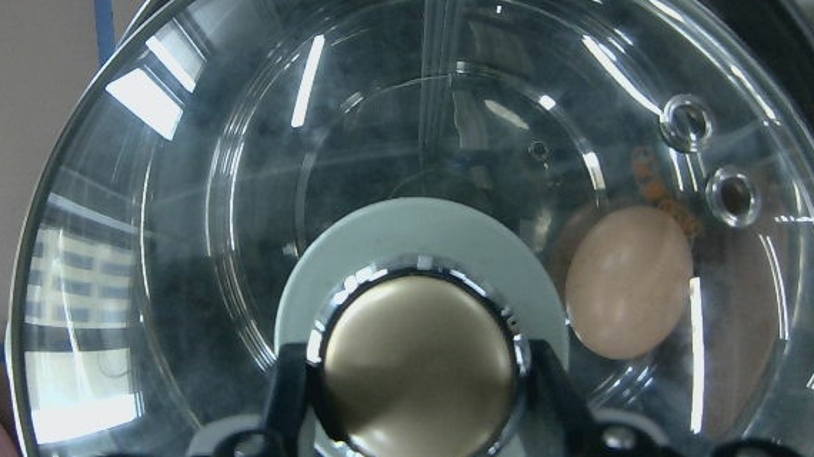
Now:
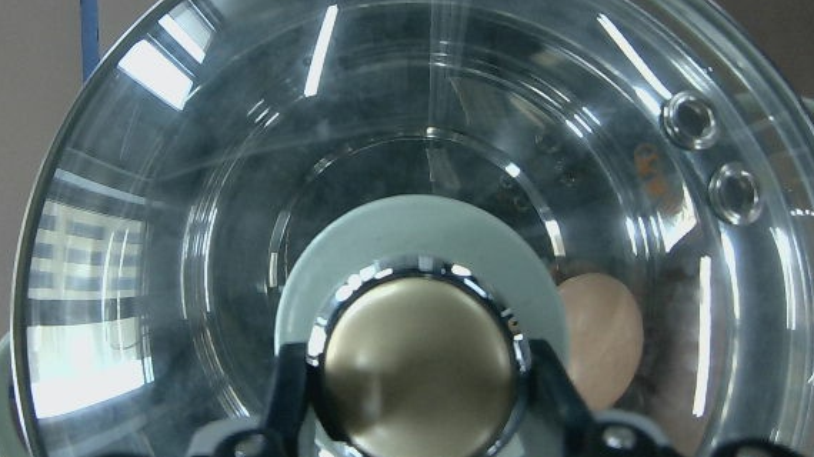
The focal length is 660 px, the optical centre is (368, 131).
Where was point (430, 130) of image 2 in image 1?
[459, 64]
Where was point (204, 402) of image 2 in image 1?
[236, 348]
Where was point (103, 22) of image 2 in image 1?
out of view
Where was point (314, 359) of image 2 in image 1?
moved
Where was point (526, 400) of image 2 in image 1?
on the gripper
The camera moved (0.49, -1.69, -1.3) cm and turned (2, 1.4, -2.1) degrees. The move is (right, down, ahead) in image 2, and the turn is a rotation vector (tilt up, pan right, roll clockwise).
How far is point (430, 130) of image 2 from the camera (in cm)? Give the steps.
Match in image 1: (459, 64)
Lens distortion: small
With the camera's turn undone = (459, 64) rotated by (-2, -1.4, 2.1) degrees = (444, 90)
Disparity in y = 90 − 130 = -40 px
Pixels from centre = 90 − 131 = -41 px
Depth = (focal length × move down − pixels from centre × move ahead) ÷ disparity = (660 × (-1.69) − (-41) × (-1.3)) ÷ (-40) = (-1115.4 − 53.3) ÷ (-40) = -1168.7 ÷ (-40) = 29.2 cm
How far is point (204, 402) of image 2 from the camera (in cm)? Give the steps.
Match in image 1: (236, 348)
Lens distortion: small
With the camera's turn undone = (236, 348) rotated by (-2, -1.4, 2.1) degrees = (209, 370)
Disparity in y = 370 − 402 = -32 px
Pixels from centre = 370 − 131 = 239 px
Depth = (focal length × move down − pixels from centre × move ahead) ÷ disparity = (660 × (-1.69) − 239 × (-1.3)) ÷ (-32) = (-1115.4 − (-310.7)) ÷ (-32) = -804.7 ÷ (-32) = 25.1 cm
